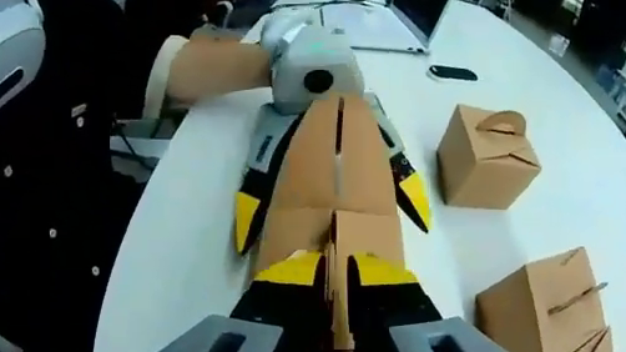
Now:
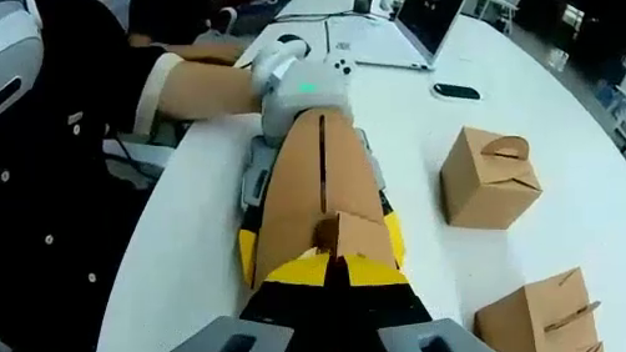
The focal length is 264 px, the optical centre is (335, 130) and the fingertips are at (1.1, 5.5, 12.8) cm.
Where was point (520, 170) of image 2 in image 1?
[517, 145]
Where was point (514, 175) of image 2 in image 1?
[511, 150]
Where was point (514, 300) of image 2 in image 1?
[515, 280]
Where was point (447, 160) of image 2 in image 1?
[443, 139]
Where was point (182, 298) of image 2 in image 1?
[179, 286]
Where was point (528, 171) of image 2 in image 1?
[525, 147]
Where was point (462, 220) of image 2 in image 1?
[460, 200]
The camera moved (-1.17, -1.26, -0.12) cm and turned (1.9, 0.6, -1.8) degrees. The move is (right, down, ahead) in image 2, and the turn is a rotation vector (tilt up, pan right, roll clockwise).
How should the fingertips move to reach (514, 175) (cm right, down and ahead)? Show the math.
Match in image 1: (511, 150)
Lens distortion: too large to triangulate
Depth ≈ 24.0 cm
Right of the camera ≈ 19.8 cm
Down from the camera ≈ 5.0 cm
From the fingertips = (right, down, depth) - fingertips = (19.8, 5.0, 24.0) - (1.1, 5.5, 12.8) = (18.7, -0.5, 11.2) cm
Would closing now pinch that exact spot? no
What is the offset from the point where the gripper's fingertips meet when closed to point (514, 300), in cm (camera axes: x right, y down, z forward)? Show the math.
Match in image 1: (515, 280)
Lens distortion: too large to triangulate
Depth ≈ 15.1 cm
Right of the camera ≈ 15.3 cm
Down from the camera ≈ 14.6 cm
From the fingertips = (right, down, depth) - fingertips = (15.3, 14.6, 15.1) - (1.1, 5.5, 12.8) = (14.2, 9.1, 2.3) cm
Would closing now pinch that exact spot? no
